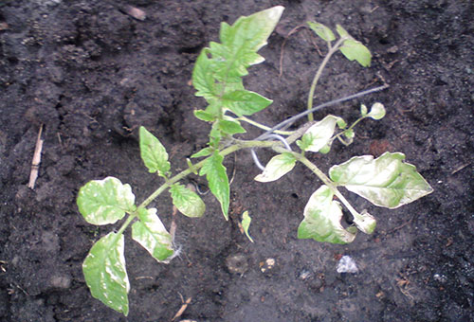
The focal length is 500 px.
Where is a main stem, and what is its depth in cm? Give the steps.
Position in the image: (191, 170)
Endpoints: (117, 233), (278, 142)
Span in the image = √((278 − 117)² + (233 − 142)²) = 185 px
Real span ≈ 10.6 cm
Distance = focal length × real span ÷ span in the image = 500 × 10.6 ÷ 185 = 28.6 cm
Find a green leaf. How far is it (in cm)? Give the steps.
Position in the image: (381, 179)
Endpoints: (330, 169), (432, 189)
Span in the image = √((432 − 330)² + (189 − 169)²) = 104 px
Real span ≈ 5.5 cm
Distance = focal length × real span ÷ span in the image = 500 × 5.5 ÷ 104 = 26.4 cm
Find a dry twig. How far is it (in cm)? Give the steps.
Position in the image: (36, 160)
Endpoints: (31, 188), (42, 124)
Span in the image = √((42 − 31)² + (188 − 124)²) = 65 px
Real span ≈ 4.1 cm
Distance = focal length × real span ÷ span in the image = 500 × 4.1 ÷ 65 = 31.5 cm
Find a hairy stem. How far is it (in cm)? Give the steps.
Position in the image: (319, 74)
Endpoints: (308, 119), (342, 37)
Span in the image = √((342 − 308)² + (119 − 37)²) = 89 px
Real span ≈ 5.7 cm
Distance = focal length × real span ÷ span in the image = 500 × 5.7 ÷ 89 = 32.0 cm
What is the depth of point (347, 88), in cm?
34.1
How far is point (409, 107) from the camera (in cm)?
33.4
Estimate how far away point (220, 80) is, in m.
0.25
